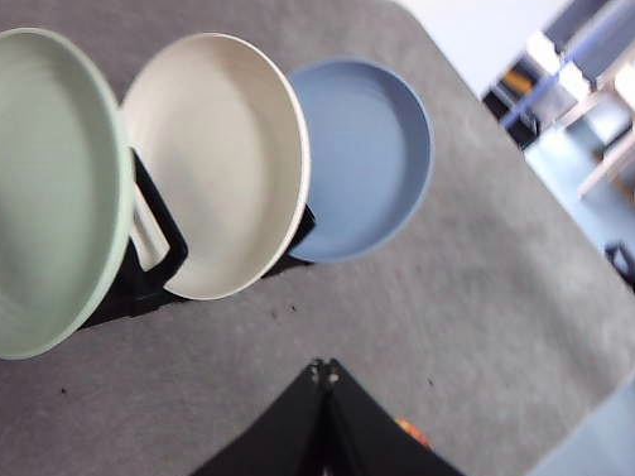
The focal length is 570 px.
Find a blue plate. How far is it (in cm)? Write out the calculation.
Position in the image: (366, 118)
Endpoints: (361, 61), (361, 254)
Size in the image = 254 − 61 = 193 px
Real size ≈ 18.4 cm
Distance = focal length × real size ÷ size in the image = 570 × 18.4 ÷ 193 = 54.3 cm
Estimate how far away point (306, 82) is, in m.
0.570
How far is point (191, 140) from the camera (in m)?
0.471
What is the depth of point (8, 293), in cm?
38.3
